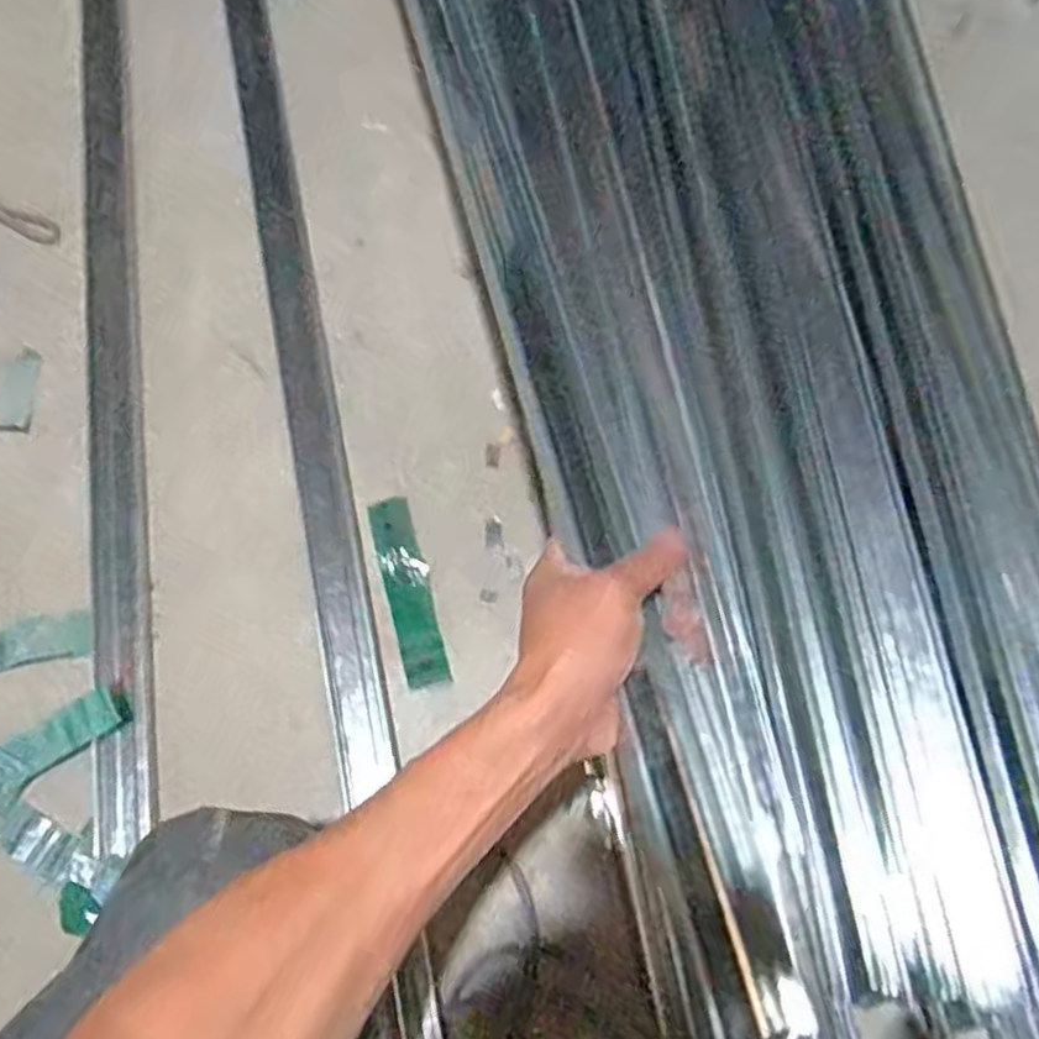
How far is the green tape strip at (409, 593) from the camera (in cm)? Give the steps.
Edges: (387, 499), (432, 687)
Actual size ≈ 17.6 cm
Apparent size = √((432 − 387)² + (687 − 499)²) = 193 px
Focal length ≈ 880 px
Depth = focal length × actual size ÷ apparent size = 880 × 17.6 ÷ 193 = 80.2 cm
